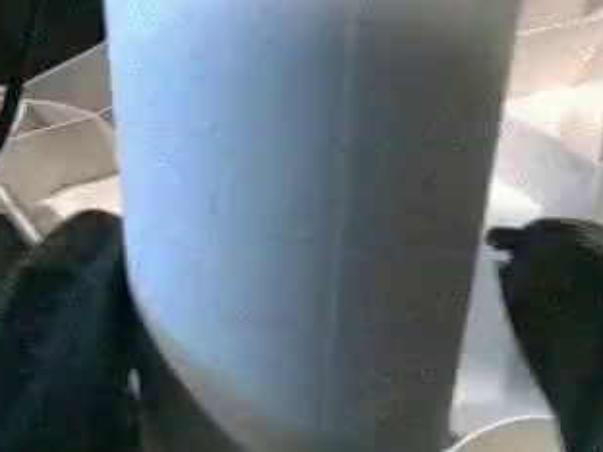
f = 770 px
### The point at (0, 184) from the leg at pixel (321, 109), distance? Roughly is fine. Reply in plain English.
It comes to 32 centimeters.

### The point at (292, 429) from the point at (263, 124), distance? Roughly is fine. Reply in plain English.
It comes to 3 centimeters.

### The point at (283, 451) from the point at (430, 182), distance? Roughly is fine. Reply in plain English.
It comes to 3 centimeters.

